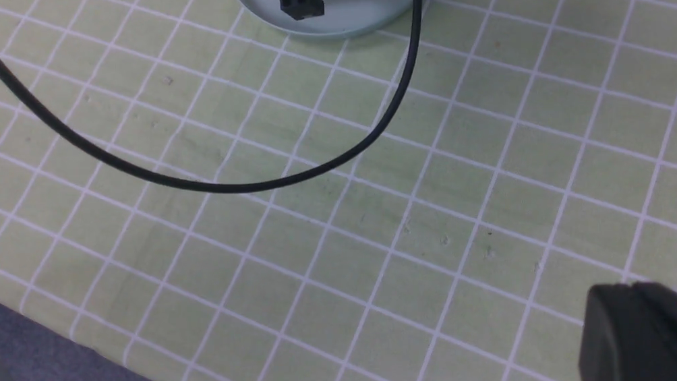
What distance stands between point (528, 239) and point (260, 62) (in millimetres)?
247

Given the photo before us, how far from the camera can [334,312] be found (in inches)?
16.10

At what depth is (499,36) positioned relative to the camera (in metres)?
0.446

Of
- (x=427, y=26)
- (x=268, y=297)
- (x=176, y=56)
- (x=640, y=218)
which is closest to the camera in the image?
(x=640, y=218)

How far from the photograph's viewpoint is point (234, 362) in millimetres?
414

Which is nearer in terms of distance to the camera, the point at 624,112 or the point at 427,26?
the point at 624,112

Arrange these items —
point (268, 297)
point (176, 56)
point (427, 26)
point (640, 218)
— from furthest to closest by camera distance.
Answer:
1. point (176, 56)
2. point (427, 26)
3. point (268, 297)
4. point (640, 218)

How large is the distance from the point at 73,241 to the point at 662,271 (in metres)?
0.411

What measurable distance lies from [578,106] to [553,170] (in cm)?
5.1

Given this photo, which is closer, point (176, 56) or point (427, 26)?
point (427, 26)

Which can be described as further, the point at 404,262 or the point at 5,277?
the point at 5,277

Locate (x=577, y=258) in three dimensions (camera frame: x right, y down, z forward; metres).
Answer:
(0.153, 0.044, 0.382)

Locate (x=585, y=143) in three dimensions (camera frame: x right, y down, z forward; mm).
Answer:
(168, -32, 405)

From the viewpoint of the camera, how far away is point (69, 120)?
510mm

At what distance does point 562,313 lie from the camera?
37.4 centimetres

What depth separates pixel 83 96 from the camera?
51.5 cm

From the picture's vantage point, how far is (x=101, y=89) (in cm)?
51.4

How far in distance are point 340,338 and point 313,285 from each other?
0.133 feet

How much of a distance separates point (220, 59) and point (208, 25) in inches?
1.43

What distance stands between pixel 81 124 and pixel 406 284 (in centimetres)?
29.4

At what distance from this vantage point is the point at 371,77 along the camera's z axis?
0.460 metres

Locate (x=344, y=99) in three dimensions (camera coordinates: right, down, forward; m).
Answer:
(0.005, -0.069, 0.459)

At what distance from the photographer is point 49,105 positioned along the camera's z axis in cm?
52.0
